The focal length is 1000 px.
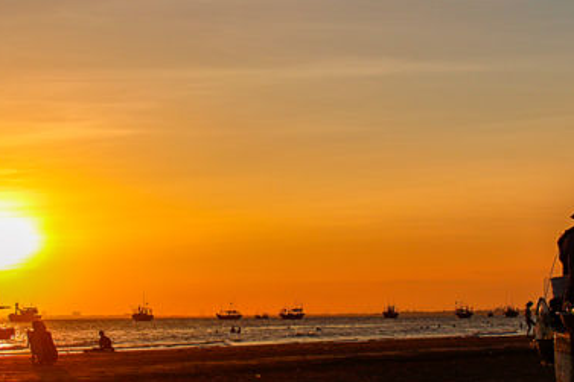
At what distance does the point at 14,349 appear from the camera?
78682 mm

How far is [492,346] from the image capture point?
182 feet

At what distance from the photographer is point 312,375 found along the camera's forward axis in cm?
3307

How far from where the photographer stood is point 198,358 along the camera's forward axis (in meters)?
50.7

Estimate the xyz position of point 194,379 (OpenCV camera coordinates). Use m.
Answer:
(-2.98, 6.08, 31.88)

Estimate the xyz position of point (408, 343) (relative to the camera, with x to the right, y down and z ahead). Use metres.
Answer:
(8.58, 10.74, 69.61)

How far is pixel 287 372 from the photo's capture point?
34959mm

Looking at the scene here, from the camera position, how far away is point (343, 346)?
66289mm

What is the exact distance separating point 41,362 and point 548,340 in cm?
3372

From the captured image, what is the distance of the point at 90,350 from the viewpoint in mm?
66606

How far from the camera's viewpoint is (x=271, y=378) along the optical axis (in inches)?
1249

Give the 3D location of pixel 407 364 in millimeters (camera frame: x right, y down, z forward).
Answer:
(4623, 6682, 37971)

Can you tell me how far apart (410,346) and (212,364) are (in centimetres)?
2215

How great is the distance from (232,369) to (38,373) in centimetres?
716

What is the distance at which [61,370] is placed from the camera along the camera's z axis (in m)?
39.1

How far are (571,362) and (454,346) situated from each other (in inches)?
1907
